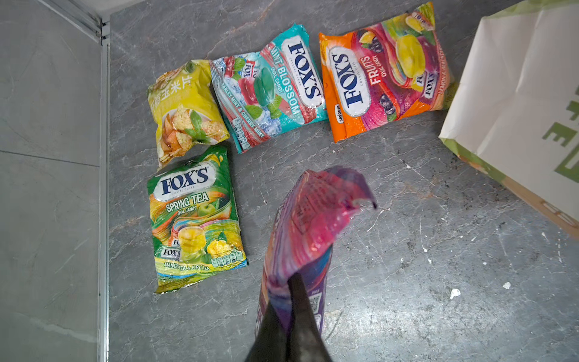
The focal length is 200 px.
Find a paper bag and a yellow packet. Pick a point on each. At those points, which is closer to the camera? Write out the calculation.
Paper bag: pixel (511, 123), depth ≈ 16.4 cm
Yellow packet: pixel (181, 101), depth ≈ 26.9 cm
Compare the depths: 16.4 < 26.9
Closer to the camera: paper bag
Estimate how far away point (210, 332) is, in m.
0.279
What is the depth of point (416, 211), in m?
0.247
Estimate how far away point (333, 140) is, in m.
0.278
